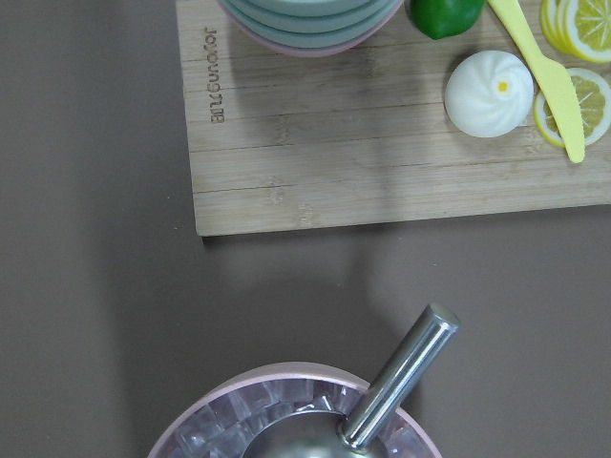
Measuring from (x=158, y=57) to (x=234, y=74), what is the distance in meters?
0.065

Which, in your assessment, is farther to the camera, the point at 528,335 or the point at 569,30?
the point at 528,335

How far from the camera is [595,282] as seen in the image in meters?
0.342

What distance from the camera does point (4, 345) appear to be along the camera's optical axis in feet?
1.166

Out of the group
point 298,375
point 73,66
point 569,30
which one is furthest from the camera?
point 73,66

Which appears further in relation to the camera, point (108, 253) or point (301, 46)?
point (108, 253)

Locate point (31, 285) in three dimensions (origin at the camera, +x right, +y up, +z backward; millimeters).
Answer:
(-220, -47, -352)

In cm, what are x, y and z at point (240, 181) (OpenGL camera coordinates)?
(-5.0, 3.4, -33.0)

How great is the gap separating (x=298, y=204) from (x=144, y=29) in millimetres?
180

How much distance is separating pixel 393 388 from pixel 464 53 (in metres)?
0.241

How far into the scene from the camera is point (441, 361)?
34.9cm

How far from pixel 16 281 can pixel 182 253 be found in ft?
0.448

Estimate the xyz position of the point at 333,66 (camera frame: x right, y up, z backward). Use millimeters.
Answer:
(20, 119, -324)

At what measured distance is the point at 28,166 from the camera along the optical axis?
1.139 feet

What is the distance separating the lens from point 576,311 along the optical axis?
0.344m

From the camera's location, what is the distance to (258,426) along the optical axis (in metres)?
0.275

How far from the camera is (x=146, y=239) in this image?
0.348 m

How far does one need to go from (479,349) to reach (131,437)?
28.8 centimetres

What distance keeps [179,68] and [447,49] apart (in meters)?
0.202

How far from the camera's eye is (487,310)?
1.134 feet

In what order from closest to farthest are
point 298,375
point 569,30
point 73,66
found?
point 298,375 → point 569,30 → point 73,66

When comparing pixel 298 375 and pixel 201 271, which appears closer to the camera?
pixel 298 375

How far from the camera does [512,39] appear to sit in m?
0.323
